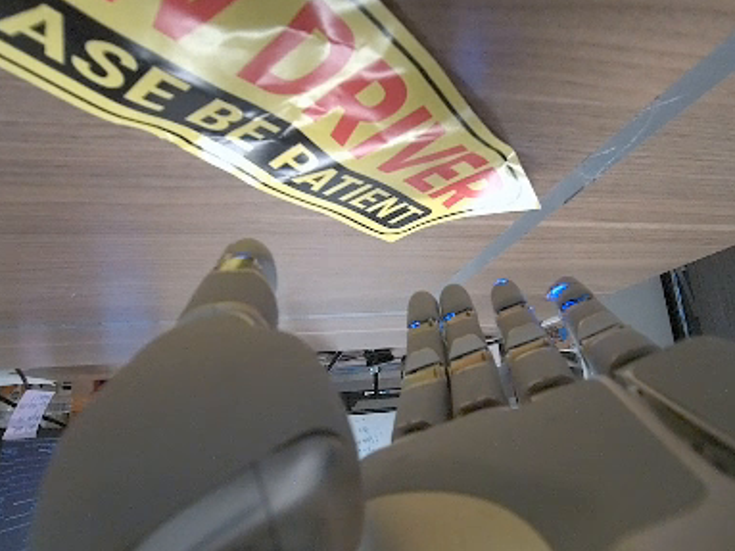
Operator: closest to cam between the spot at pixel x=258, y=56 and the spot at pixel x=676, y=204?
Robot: the spot at pixel x=258, y=56
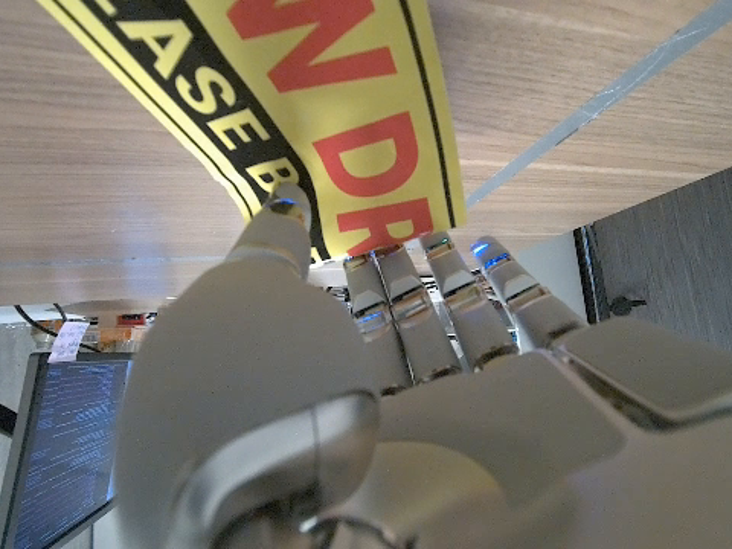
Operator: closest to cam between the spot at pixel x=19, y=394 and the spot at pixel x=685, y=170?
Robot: the spot at pixel x=685, y=170
